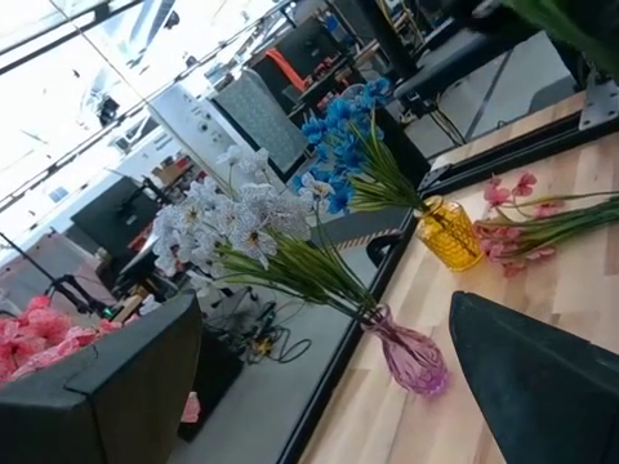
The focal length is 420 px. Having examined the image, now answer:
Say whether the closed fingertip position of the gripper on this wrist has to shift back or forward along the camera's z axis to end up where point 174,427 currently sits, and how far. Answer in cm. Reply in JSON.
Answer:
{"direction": "back", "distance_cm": 2.3}

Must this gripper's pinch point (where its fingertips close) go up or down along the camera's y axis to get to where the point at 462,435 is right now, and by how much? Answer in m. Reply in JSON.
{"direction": "down", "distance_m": 0.174}

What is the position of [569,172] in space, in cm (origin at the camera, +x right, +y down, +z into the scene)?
(36.4, -8.4, 60.0)

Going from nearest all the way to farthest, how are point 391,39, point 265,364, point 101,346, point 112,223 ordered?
point 101,346 < point 391,39 < point 265,364 < point 112,223

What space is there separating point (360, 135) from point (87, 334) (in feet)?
1.357

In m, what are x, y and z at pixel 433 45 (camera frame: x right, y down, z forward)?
(0.339, -0.511, 1.161)

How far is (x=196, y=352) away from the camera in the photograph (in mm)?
99

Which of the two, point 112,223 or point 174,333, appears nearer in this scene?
point 174,333

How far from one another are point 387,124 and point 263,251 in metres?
1.423

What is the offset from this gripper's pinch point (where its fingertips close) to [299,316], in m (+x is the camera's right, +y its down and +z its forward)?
(-0.077, 0.569, 2.800)

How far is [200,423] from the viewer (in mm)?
2672

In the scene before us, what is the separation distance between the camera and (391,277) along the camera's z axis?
71.1 centimetres

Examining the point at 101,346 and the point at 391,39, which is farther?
the point at 391,39

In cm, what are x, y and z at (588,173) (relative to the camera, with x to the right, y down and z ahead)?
(37.1, -7.8, 57.0)

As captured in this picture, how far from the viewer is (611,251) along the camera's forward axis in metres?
0.447

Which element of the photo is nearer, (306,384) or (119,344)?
(119,344)

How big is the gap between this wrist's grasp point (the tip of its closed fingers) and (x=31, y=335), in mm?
244

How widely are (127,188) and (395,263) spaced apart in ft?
10.046

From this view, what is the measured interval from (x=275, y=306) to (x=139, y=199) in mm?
1397

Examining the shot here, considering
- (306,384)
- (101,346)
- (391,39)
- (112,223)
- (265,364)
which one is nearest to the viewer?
(101,346)

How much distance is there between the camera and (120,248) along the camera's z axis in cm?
313.1

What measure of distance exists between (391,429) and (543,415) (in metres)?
0.432

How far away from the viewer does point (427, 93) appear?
3.578 feet

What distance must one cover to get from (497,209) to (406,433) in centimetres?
30.3

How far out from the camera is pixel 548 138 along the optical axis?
2.183 feet

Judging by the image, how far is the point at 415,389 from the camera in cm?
45.7

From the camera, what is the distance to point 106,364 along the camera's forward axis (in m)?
0.066
